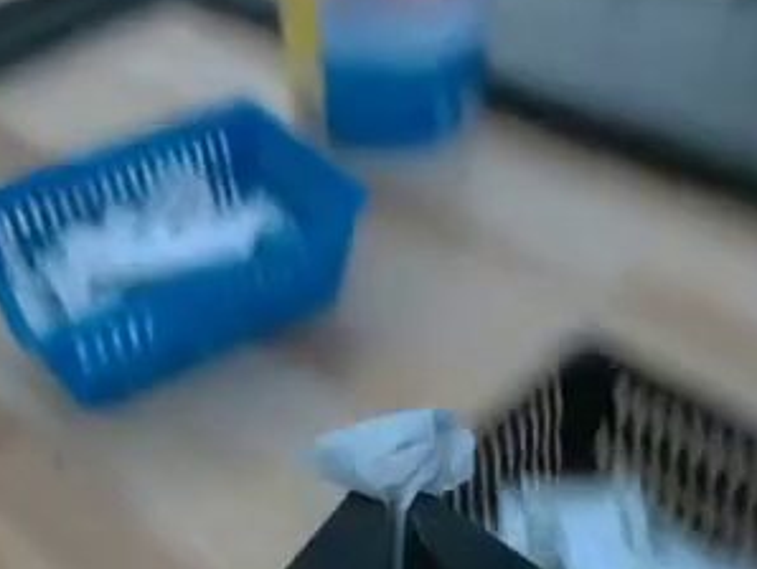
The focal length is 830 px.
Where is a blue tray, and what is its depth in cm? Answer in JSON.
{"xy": [161, 252], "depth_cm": 36.0}
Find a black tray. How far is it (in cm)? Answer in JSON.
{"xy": [697, 519], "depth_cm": 26.0}
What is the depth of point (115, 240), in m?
0.371
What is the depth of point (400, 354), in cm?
35.0
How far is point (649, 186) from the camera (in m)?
0.423
